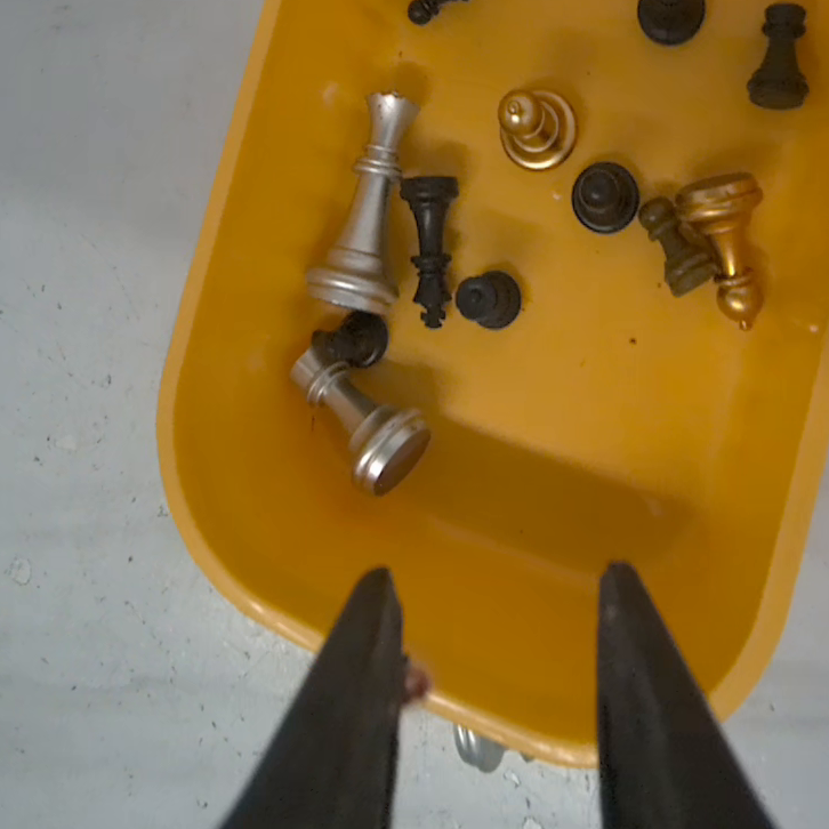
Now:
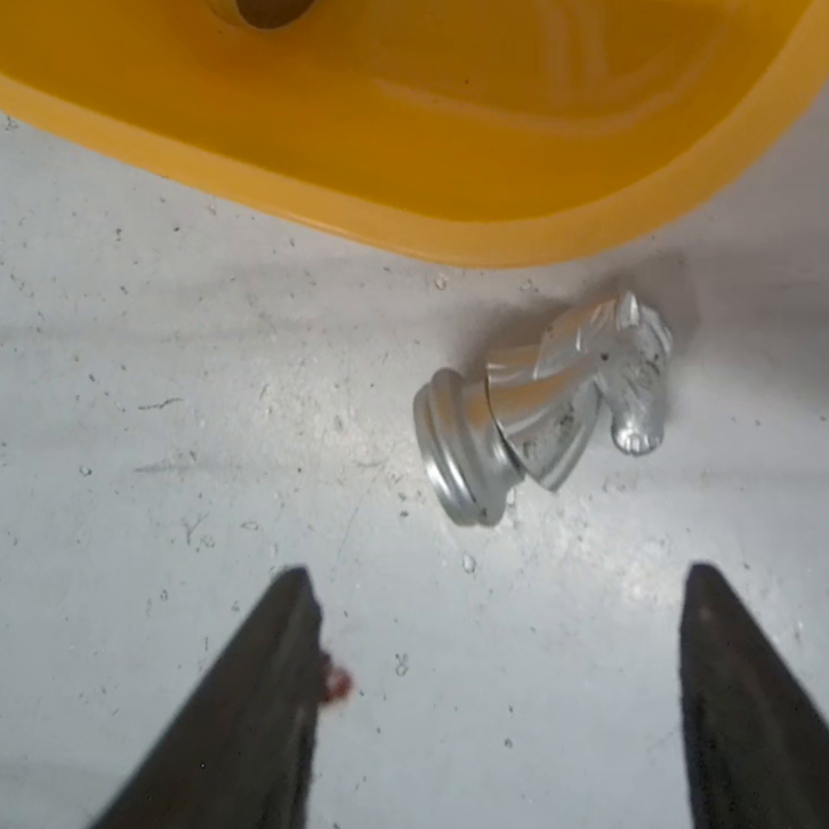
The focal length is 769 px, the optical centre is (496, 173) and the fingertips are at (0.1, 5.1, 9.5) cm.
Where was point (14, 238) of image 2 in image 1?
[156, 603]
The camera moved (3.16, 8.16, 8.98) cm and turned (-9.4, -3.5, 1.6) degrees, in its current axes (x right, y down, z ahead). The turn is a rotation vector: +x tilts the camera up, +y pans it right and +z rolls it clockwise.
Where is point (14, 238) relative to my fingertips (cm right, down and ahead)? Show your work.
Same point in image 1: (156, 603)
Lens distortion: small
With the camera's turn undone = (156, 603) rotated by (9.4, 3.5, -1.6) degrees = (242, 450)
Parallax in x = 242 - 14 = 228 px
Pixels from centre = 242 - 496 = -254 px
Depth = (focal length * move right - pixels from centre * move ahead) / parallax = (769 * 3.16 - (-254) * 8.98) / 228 = (2430.04 - (-2280.92)) / 228 = 4710.96 / 228 = 20.7 cm
Right of the camera: about -13.0 cm
Down from the camera: about 1.6 cm
From the fingertips = (right, down, depth) - fingertips = (-13.0, 1.6, 20.7) - (0.1, 5.1, 9.5) = (-13.1, -3.5, 11.2) cm
Between the fingers? no
